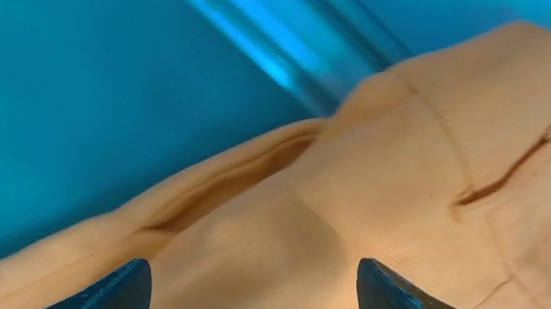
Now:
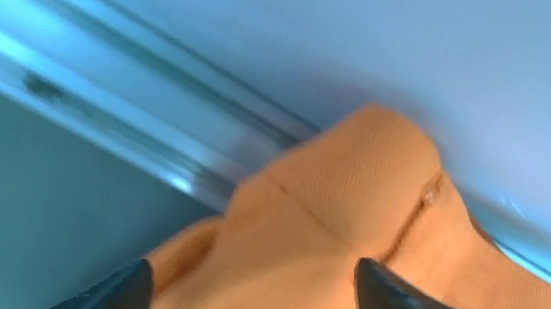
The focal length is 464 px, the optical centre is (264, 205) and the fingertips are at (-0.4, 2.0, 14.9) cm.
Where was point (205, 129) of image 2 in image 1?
[311, 32]
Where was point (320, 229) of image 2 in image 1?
[443, 137]
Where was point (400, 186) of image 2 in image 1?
[534, 110]
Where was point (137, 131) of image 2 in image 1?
[247, 15]
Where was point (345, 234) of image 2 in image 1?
[464, 149]
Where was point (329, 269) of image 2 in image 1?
[436, 185]
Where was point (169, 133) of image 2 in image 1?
[275, 26]
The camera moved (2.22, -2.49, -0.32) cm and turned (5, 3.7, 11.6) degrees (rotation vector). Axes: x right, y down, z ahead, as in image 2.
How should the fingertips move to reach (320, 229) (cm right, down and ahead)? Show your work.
In image 1: (443, 137)
Lens distortion: small
With the camera's turn undone = (443, 137) rotated by (-5, -3.7, -11.6) degrees = (395, 148)
Shift in y = 148 - 229 = -81 px
Pixels from centre = 148 - 205 = -57 px
Depth = (focal length · move down - pixels from centre · move ahead) / shift = (464 · (-2.49) - (-57) · (-0.32)) / (-81) = (-1155.36 - 18.24) / (-81) = -1173.6 / (-81) = 14.5 cm
Right of the camera = (x - centre x) · depth / focal length = (320 - 264) · 14.5 / 464 = 1.8 cm
Down from the camera = (y - centre y) · depth / focal length = (229 - 205) · 14.5 / 464 = 0.8 cm
From the fingertips = (right, down, depth) - fingertips = (1.8, 0.8, 14.5) - (-0.4, 2.0, 14.9) = (2.2, -1.2, -0.4) cm
Between the fingers? maybe
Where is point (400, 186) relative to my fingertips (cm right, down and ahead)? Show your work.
In image 1: (534, 110)
Lens distortion: small
With the camera's turn undone = (534, 110) rotated by (-5, -3.7, -11.6) degrees = (472, 107)
Shift in y = 107 - 186 = -79 px
Pixels from centre = 107 - 205 = -98 px
Depth = (focal length · move down - pixels from centre · move ahead) / shift = (464 · (-2.49) - (-98) · (-0.32)) / (-79) = (-1155.36 - 31.36) / (-79) = -1186.72 / (-79) = 15.0 cm
Right of the camera = (x - centre x) · depth / focal length = (400 - 264) · 15.0 / 464 = 4.4 cm
Down from the camera = (y - centre y) · depth / focal length = (186 - 205) · 15.0 / 464 = -0.6 cm
From the fingertips = (right, down, depth) - fingertips = (4.4, -0.6, 15.0) - (-0.4, 2.0, 14.9) = (4.8, -2.6, 0.1) cm
Between the fingers? no
